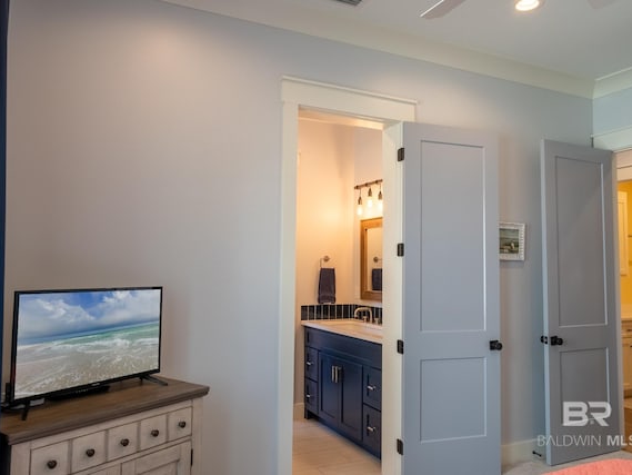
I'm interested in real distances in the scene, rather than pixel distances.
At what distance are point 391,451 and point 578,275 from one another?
190cm

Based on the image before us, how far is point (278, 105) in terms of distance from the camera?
278 centimetres

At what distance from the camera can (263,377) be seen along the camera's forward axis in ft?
8.77

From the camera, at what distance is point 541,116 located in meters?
3.74

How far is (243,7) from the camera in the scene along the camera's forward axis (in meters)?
2.70

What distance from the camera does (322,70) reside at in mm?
2926

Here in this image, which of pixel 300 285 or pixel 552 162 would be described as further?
pixel 300 285

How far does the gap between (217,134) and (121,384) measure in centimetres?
134

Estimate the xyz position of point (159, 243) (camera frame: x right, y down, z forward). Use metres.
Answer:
(-0.80, 0.03, 2.46)

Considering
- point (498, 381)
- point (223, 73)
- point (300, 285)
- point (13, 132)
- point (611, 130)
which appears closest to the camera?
point (13, 132)

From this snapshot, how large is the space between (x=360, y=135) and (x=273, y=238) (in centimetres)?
236

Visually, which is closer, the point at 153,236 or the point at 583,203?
the point at 153,236

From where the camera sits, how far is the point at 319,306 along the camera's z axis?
4660 millimetres

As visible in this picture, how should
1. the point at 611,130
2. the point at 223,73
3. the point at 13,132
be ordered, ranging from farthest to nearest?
the point at 611,130 > the point at 223,73 > the point at 13,132

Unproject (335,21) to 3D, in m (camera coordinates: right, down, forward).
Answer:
(0.12, -1.31, 2.93)

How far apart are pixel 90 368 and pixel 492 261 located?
2468 millimetres

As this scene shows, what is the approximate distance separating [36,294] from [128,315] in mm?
400

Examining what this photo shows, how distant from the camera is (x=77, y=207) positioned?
229cm

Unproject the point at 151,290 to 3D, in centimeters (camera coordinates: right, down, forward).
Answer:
(-75, 24, 221)

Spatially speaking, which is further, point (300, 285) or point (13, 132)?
point (300, 285)

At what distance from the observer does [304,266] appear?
4.63 metres

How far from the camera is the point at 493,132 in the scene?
130 inches

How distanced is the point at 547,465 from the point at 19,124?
12.4 feet
